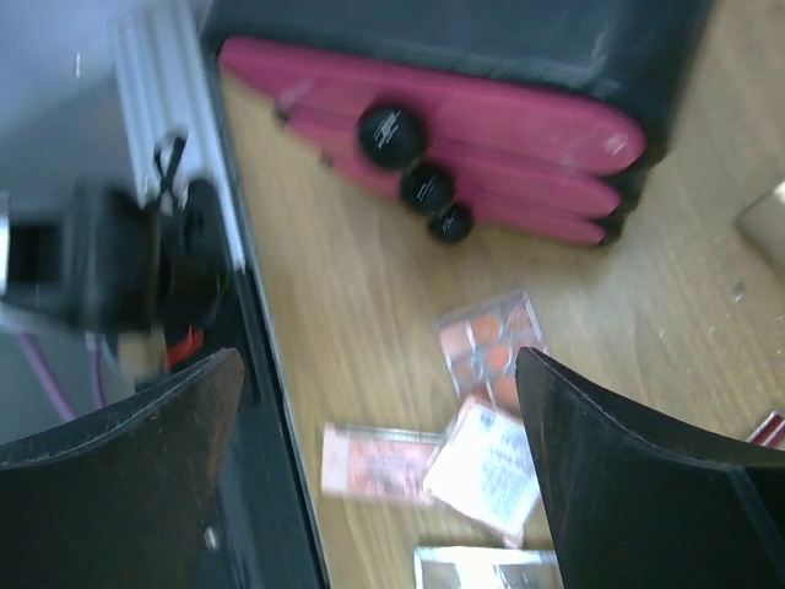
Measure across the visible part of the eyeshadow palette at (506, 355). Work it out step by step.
Real size: about 6.4 cm
Opposite edges: (450, 375), (545, 343)
Size in pixels = sqrt((545 - 450)^2 + (375 - 343)^2) = 100 px
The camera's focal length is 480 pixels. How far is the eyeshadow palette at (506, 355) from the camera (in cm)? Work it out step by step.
Distance from the camera = focal length * real size / size in pixels = 480 * 6.4 / 100 = 30.7 cm
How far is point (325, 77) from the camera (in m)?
0.19
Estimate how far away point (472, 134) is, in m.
0.19
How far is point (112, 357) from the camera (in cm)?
41.0
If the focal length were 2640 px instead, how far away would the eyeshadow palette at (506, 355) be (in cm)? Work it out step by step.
Distance from the camera = focal length * real size / size in pixels = 2640 * 6.4 / 100 = 169.0 cm
